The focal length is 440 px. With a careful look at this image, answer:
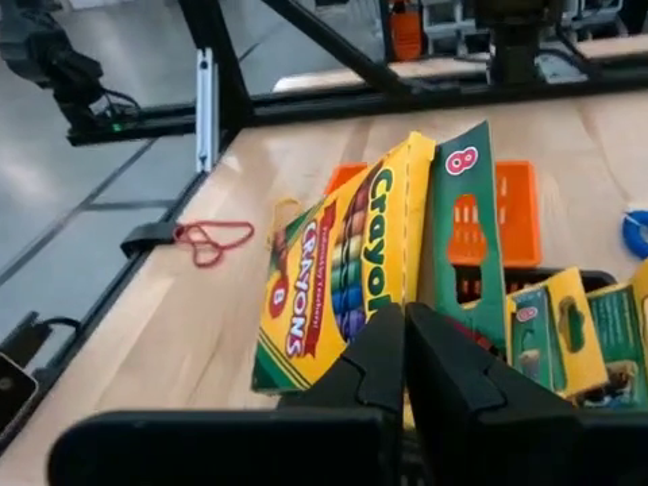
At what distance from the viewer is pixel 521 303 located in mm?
212

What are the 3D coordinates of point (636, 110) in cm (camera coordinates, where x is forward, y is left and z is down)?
(44.3, -33.8, -14.4)

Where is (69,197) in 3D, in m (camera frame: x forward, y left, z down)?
(2.493, 1.391, -0.248)

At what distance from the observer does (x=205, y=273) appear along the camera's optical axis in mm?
388

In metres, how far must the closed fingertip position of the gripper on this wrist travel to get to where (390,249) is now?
0.022

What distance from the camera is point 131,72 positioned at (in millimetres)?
3755

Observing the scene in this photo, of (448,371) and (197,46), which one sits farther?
(197,46)

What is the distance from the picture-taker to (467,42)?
196.7 centimetres

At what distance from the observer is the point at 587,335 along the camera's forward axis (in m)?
0.180

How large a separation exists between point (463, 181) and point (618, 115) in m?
0.441

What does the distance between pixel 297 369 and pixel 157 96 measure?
3473 millimetres

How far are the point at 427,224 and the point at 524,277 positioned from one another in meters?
0.139

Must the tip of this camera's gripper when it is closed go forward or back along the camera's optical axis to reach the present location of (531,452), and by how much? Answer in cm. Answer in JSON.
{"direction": "back", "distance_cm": 6.7}

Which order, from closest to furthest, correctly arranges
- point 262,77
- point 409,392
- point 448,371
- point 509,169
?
point 448,371, point 409,392, point 509,169, point 262,77

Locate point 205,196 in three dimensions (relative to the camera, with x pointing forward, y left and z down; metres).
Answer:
(0.494, 0.130, -0.051)

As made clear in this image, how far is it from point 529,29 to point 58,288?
6.338 feet

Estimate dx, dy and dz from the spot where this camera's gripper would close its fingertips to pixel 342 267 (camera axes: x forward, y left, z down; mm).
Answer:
(30, 13, -11)

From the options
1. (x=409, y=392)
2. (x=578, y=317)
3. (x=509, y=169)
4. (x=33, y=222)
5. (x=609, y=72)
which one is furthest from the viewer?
(x=33, y=222)

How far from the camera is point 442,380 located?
0.070m

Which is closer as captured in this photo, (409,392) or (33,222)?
(409,392)

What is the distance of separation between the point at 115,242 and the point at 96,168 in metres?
0.949

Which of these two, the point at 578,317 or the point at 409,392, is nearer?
the point at 409,392

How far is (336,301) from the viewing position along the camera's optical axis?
0.440 ft

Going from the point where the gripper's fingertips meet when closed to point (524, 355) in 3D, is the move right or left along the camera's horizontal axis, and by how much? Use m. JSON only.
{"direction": "right", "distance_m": 0.071}

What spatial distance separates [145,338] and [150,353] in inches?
0.73

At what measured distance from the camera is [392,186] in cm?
13.0

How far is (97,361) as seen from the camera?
335 mm
